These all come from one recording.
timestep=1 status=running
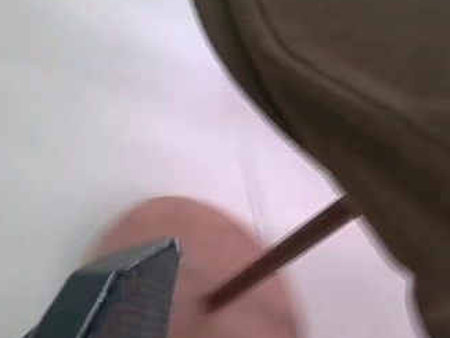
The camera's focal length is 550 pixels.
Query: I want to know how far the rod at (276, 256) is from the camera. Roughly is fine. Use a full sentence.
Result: In camera coordinates, the rod at (276, 256) has a depth of 277 millimeters.
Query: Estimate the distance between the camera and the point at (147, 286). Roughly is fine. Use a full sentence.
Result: The z-distance from the camera to the point at (147, 286) is 83 millimeters.
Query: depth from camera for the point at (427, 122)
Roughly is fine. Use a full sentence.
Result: The estimated depth of the point at (427, 122) from the camera is 125 millimeters.
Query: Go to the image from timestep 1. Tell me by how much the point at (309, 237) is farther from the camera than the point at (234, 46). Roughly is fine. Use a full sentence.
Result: Behind the point at (234, 46), at a greater camera distance, sits the point at (309, 237), by 121 millimeters.
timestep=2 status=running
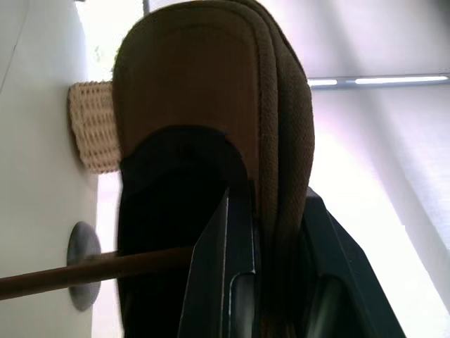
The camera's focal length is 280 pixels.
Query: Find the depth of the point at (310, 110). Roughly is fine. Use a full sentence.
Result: In this image, the depth of the point at (310, 110) is roughly 71 millimeters.
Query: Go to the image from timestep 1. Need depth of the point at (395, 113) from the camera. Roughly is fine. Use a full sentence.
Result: Relative to the camera, the point at (395, 113) sits at a depth of 126 millimeters.
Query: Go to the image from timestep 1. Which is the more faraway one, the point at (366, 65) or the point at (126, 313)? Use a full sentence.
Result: When the point at (366, 65) and the point at (126, 313) are compared by camera distance, the farther is the point at (366, 65).
